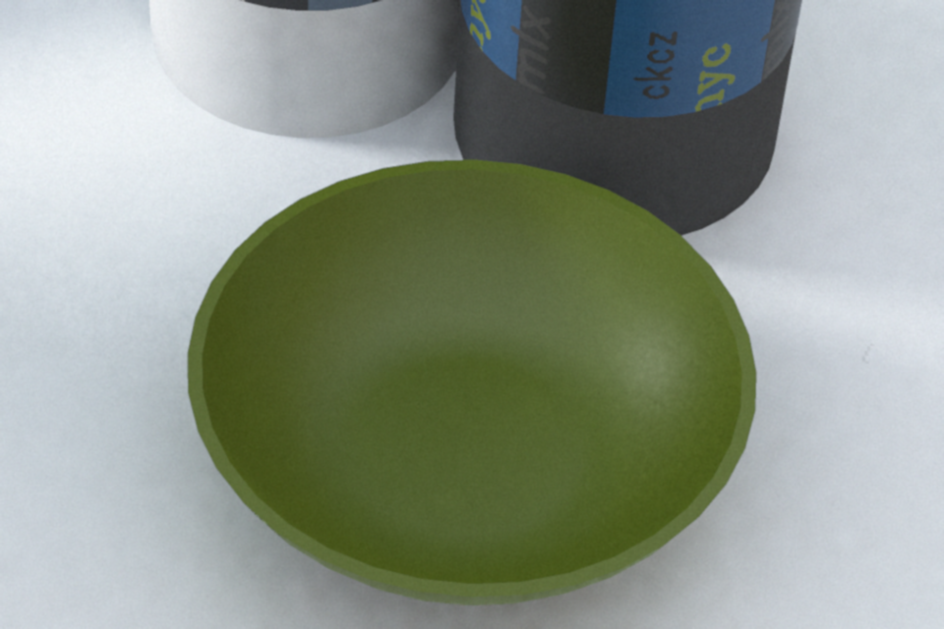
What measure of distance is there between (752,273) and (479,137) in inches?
2.72

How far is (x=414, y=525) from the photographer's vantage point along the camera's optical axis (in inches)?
22.29

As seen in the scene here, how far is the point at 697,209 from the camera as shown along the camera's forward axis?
62.4cm

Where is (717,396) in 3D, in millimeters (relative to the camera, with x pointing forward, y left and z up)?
(568, -50, -17)

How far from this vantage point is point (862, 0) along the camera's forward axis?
2.243ft

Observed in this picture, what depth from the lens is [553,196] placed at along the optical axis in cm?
59.6

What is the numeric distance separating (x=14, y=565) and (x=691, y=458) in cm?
13.9

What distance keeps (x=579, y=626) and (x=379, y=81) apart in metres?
0.15

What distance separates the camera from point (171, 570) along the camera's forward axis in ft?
1.84

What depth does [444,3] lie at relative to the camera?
0.64 metres

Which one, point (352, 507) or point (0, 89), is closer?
point (352, 507)

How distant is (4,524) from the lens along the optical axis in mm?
567

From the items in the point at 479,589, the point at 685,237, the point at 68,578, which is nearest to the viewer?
the point at 479,589

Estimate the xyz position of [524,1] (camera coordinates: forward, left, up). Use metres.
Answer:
(0.584, -0.011, 0.066)

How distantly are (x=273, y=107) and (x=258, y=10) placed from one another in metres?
0.03

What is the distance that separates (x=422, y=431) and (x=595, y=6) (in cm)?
9.6

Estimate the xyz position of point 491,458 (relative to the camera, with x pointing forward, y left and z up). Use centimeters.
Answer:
(57.8, -0.4, -3.0)

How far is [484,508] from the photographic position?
57.0 cm

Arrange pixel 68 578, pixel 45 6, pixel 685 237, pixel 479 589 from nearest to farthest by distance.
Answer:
1. pixel 479 589
2. pixel 68 578
3. pixel 685 237
4. pixel 45 6

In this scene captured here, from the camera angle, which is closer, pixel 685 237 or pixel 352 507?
pixel 352 507

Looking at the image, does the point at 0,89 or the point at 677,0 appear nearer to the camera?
the point at 677,0

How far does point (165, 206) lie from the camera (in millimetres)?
627
